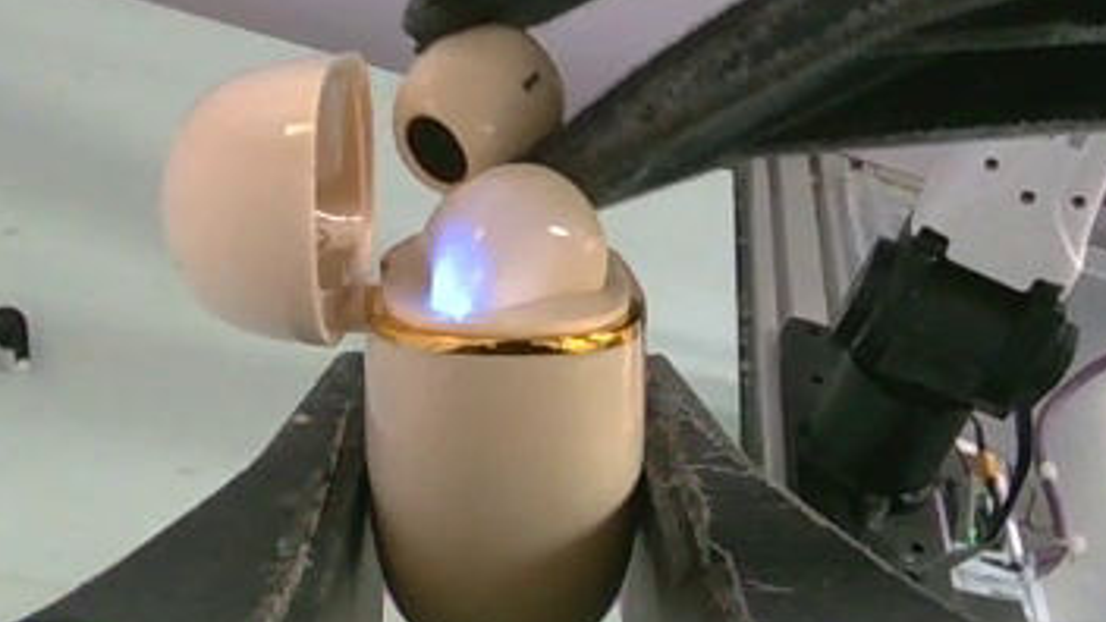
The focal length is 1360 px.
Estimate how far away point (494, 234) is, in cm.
10.3
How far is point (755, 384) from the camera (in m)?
0.679
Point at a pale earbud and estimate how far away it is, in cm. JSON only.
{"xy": [479, 102], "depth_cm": 12.4}
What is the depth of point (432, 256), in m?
0.104
